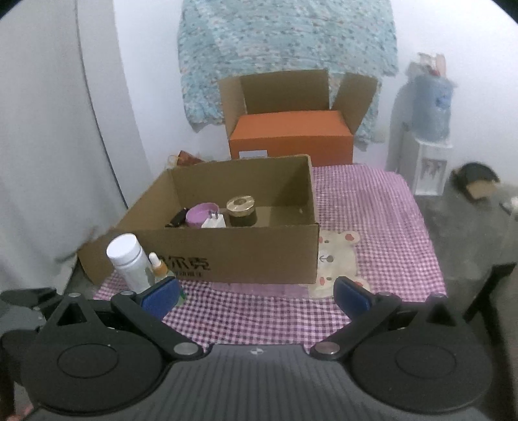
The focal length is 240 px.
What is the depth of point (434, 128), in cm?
97.9
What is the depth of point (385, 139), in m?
1.280
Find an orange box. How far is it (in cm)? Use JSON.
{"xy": [279, 113], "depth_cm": 84.6}
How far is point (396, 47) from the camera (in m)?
0.925
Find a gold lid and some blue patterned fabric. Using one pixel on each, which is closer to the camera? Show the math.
Gold lid: at (240, 205), depth ≈ 43.6 cm
Blue patterned fabric: at (225, 38), depth ≈ 108.2 cm
Comparison: 43.6 < 108.2
Answer: gold lid
